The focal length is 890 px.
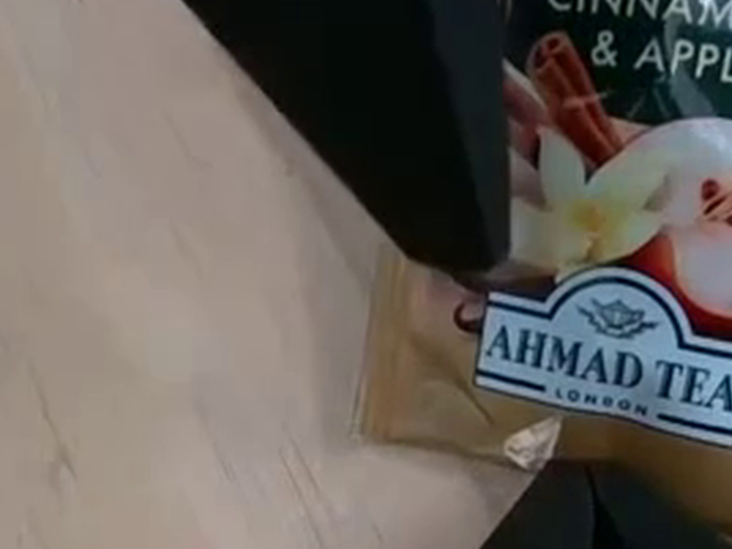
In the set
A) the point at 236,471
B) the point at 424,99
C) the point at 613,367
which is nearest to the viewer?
the point at 424,99

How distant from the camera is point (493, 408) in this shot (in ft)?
0.351

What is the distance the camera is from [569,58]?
0.353ft

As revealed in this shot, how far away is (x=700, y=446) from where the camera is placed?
3.78 inches

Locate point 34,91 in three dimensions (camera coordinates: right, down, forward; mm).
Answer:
(-52, -29, 154)

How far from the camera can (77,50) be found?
0.502 ft

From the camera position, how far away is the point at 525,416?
0.345 ft

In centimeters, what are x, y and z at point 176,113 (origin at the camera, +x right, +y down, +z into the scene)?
(-2.8, -2.4, 14.2)

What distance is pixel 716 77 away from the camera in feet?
0.325

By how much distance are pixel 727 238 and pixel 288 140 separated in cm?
6.5

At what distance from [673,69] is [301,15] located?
0.050 m

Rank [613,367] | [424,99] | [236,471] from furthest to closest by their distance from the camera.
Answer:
[236,471] > [613,367] > [424,99]

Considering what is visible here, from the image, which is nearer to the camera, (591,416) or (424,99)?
(424,99)

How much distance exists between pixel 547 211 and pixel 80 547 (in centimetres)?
7.9

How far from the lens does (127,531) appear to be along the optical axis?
126 mm

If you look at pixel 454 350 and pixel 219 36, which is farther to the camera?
pixel 454 350

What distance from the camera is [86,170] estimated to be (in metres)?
0.146

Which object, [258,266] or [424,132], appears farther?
[258,266]

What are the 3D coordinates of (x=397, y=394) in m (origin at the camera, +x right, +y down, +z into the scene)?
(0.004, 0.015, 0.113)

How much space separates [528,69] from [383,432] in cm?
4.9

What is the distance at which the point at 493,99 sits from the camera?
0.077 metres

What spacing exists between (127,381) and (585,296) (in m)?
0.068
